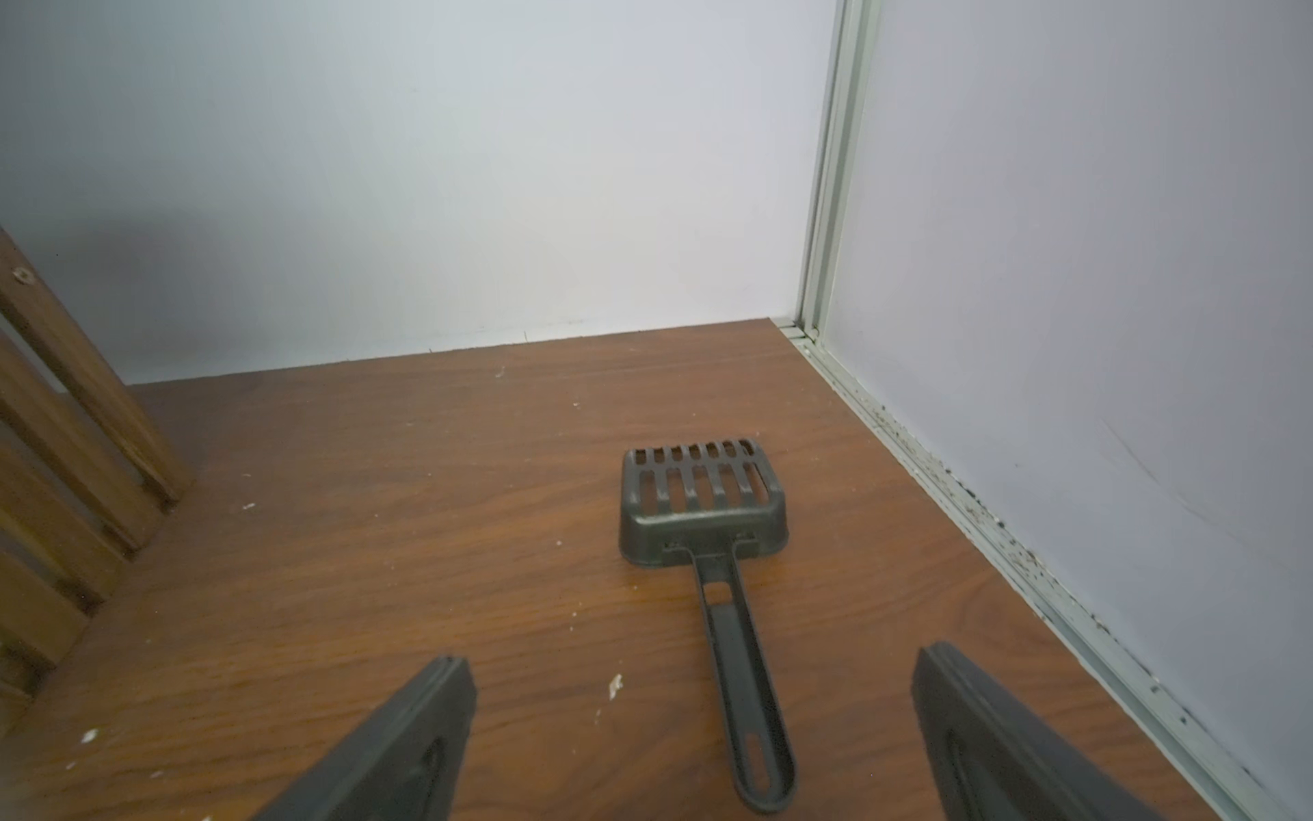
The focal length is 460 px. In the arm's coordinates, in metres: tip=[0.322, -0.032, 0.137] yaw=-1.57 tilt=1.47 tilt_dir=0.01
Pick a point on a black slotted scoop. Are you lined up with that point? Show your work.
Black slotted scoop: pixel (699, 494)
Where the gripper would land if it went straight down: below the image
Error right in the image ≈ 0.004 m
Error up in the image ≈ 0.146 m
Image right, in the arm's axes = (cos(yaw), sin(yaw)) = (cos(-1.57), sin(-1.57)) = (0.001, -1.000)
Image up, in the arm's axes = (-sin(yaw), cos(yaw)) = (1.000, 0.001)
Move = error right · image right + error up · image up = 0.004 · (0.001, -1.000) + 0.146 · (1.000, 0.001) = (0.146, -0.004) m
New position = tip + move = (0.322, -0.032) + (0.146, -0.004) = (0.468, -0.036) m
Distance to move = √(0.146² + (-0.004)²) = 0.146 m
Lined up (within 0.02 m)? 0.146 ≥ 0.02, so no
